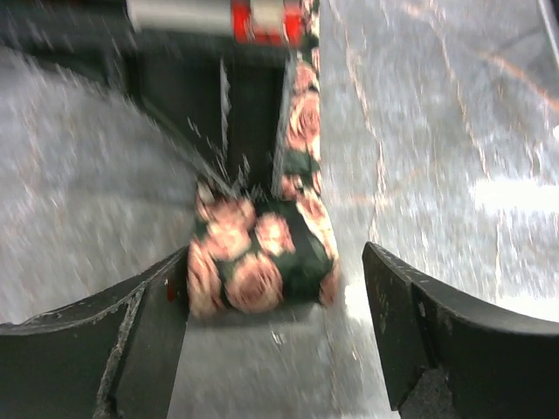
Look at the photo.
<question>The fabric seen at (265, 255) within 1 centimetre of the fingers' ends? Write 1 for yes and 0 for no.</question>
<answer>0</answer>
